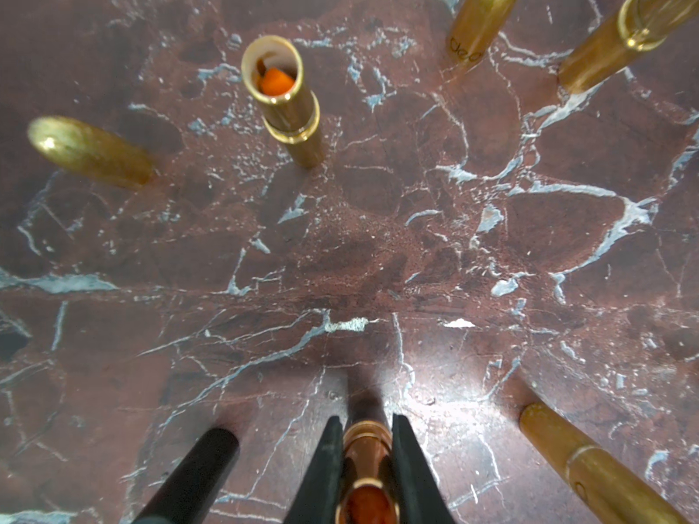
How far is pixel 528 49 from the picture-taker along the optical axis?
134 millimetres

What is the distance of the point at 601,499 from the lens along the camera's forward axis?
3.68 inches

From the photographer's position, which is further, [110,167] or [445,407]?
[445,407]

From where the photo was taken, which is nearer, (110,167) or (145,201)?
(110,167)

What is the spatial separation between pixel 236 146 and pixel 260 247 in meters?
0.045

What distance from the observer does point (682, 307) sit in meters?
0.138

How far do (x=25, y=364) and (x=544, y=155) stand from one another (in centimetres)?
25.8

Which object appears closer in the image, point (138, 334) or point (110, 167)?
point (110, 167)

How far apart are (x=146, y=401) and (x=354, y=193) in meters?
0.133

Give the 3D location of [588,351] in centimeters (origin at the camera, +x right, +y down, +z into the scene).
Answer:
(11.9, 4.2, 13.9)

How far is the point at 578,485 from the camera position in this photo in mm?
103

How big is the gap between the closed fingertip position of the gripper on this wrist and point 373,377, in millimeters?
46

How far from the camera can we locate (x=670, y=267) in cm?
13.7

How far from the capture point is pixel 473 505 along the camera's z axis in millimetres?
142

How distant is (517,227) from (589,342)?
0.065 m

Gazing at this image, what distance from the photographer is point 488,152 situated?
13.6 centimetres

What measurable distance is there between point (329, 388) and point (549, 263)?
12.1cm

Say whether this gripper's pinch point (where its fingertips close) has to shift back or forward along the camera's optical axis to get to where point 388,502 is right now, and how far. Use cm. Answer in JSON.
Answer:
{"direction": "back", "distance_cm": 2.5}

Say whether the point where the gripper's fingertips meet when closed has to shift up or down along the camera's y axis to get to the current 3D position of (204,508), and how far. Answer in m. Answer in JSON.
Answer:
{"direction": "down", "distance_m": 0.036}

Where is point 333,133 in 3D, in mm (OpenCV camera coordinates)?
(-7, -56, 137)

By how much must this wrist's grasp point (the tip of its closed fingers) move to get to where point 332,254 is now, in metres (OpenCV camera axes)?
(-0.013, -0.053, 0.044)

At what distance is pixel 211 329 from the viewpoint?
141mm

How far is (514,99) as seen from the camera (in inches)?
5.33

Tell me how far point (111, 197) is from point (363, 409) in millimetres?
148

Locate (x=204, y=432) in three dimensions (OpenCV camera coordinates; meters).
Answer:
(-0.068, 0.075, 0.142)
